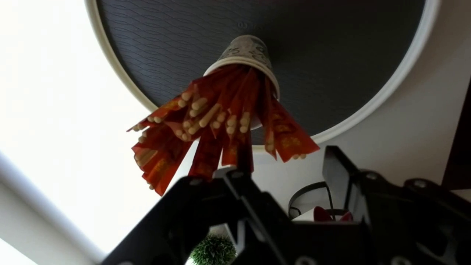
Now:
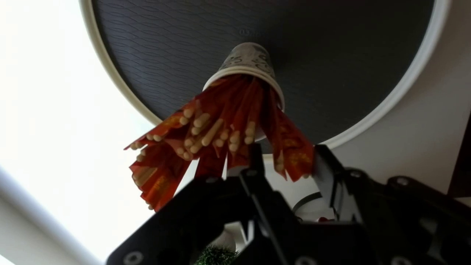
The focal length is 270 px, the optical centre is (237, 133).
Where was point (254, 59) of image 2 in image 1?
[251, 50]
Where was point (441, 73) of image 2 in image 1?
[434, 66]
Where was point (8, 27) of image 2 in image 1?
[14, 19]
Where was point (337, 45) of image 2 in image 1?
[333, 38]
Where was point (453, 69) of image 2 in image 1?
[446, 62]
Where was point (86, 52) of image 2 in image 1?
[89, 44]
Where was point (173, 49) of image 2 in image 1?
[173, 41]
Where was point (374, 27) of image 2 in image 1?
[368, 21]
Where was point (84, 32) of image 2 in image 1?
[87, 24]
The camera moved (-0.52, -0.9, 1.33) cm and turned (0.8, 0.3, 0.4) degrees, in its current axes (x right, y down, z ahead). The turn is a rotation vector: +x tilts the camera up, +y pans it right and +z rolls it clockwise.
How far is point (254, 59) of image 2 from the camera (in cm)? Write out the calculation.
Match in image 1: (251, 50)
Lens distortion: small
With the camera's turn undone = (251, 50) rotated by (-0.8, -0.3, -0.4) degrees = (249, 54)
Disparity in x = 249 - 254 = -5 px, too small to triangulate
Depth by eye ~ 29.7 cm
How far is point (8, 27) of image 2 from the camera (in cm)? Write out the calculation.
Match in image 1: (14, 19)
Lens distortion: small
With the camera's turn undone = (14, 19) rotated by (-0.8, -0.3, -0.4) degrees = (12, 24)
Disparity in x = 12 - 8 = 4 px, too small to triangulate
Depth by eye ~ 40.8 cm
